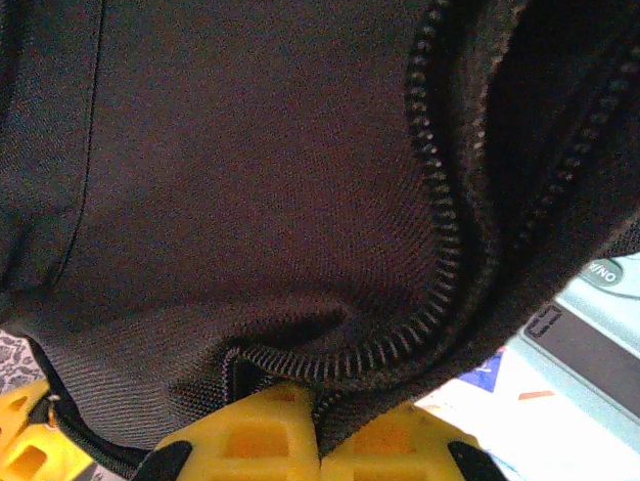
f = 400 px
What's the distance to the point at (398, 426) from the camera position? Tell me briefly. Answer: Relative to the camera, the point at (398, 426) sits at a depth of 7.0 centimeters.
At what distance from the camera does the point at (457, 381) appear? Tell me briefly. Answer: From the lens, the point at (457, 381) is about 20.7 centimeters away.
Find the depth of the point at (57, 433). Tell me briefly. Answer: The range from the camera to the point at (57, 433) is 15.7 centimeters.
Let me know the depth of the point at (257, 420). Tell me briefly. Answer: The point at (257, 420) has a depth from the camera of 7.1 centimeters.
